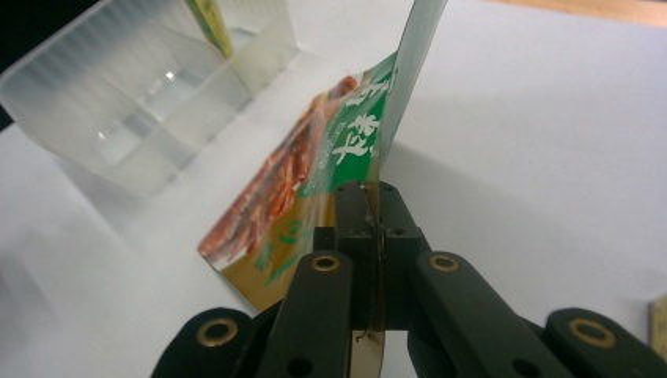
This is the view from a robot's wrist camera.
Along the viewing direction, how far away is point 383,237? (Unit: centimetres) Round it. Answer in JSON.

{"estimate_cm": 8}

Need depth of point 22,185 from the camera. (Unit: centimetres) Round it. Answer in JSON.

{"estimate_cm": 36}

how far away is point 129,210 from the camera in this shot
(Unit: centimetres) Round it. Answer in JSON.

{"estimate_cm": 30}

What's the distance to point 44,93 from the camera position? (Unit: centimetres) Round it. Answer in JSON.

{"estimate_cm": 31}

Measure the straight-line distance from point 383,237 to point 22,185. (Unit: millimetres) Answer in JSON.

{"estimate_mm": 440}

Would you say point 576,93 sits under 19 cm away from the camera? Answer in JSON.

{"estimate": false}

